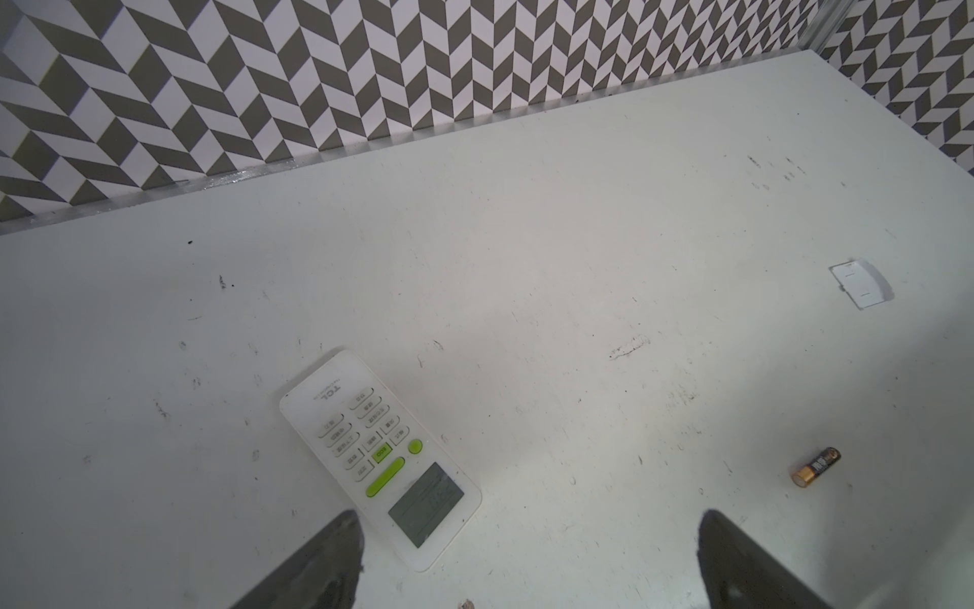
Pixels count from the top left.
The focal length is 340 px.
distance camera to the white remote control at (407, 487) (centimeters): 21.5
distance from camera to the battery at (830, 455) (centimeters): 26.1
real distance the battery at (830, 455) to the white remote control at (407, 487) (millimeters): 310
